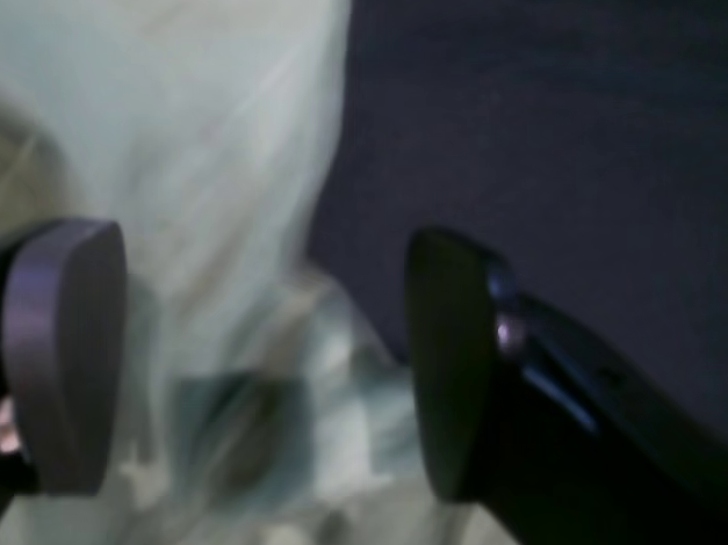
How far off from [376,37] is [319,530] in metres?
0.152

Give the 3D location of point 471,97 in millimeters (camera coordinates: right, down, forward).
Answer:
(32, -53, 209)

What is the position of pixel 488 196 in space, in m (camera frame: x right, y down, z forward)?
(0.037, -0.023, 0.210)

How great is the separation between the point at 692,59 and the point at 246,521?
204 millimetres

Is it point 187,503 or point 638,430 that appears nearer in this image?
point 638,430

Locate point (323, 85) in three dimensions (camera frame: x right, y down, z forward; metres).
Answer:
(-0.013, -0.056, 0.196)

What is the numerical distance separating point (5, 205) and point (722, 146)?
227 millimetres

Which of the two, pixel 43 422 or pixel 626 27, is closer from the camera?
pixel 43 422

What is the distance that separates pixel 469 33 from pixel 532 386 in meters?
0.156

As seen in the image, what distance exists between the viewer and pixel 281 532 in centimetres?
19.2

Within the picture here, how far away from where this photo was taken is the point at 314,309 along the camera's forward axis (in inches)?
7.65

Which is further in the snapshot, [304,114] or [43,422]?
[304,114]

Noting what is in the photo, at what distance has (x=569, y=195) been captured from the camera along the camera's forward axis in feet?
0.713

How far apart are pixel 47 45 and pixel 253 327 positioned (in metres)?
0.101

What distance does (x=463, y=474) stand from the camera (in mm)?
92

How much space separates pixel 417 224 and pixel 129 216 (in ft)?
0.287

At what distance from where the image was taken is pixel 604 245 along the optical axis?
8.68 inches

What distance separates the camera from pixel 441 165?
0.676ft

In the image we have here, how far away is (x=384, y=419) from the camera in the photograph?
0.646 feet

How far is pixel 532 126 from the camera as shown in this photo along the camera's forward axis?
21.4 centimetres

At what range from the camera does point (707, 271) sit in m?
0.230
